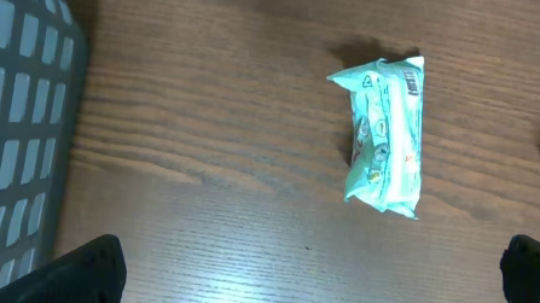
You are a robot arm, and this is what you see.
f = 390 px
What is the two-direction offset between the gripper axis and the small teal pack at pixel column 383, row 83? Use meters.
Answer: right: 0.053m and down: 0.028m
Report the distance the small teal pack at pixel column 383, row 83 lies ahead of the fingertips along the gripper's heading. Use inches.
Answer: roughly 7.6in
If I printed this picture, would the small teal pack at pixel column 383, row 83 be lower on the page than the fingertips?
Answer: no
